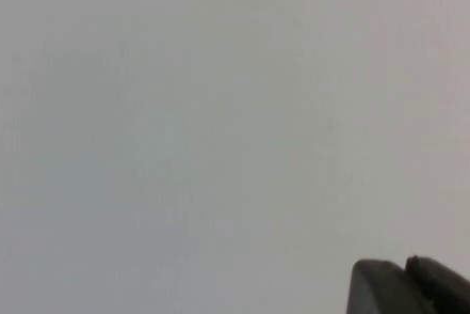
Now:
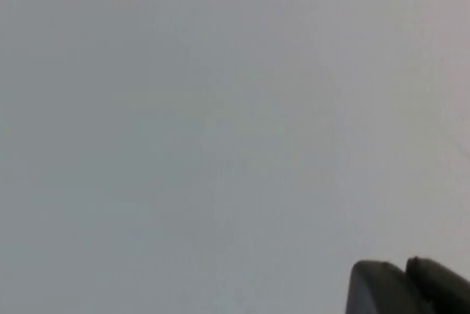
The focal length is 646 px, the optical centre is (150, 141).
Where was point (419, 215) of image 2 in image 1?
out of view
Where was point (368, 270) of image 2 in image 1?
on the gripper
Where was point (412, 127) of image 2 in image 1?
out of view
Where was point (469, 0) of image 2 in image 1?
out of view
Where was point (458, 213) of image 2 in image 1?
out of view
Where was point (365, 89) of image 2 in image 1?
out of view
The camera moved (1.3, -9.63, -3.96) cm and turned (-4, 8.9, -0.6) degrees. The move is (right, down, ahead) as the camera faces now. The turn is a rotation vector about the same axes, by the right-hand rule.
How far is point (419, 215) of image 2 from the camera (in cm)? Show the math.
Same point in image 1: out of view, so can't triangulate
Depth by eye ≈ 60.2 cm
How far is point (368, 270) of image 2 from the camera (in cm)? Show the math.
Same point in image 1: it moves with the camera, so can't triangulate
Depth by eye ≈ 10.7 cm
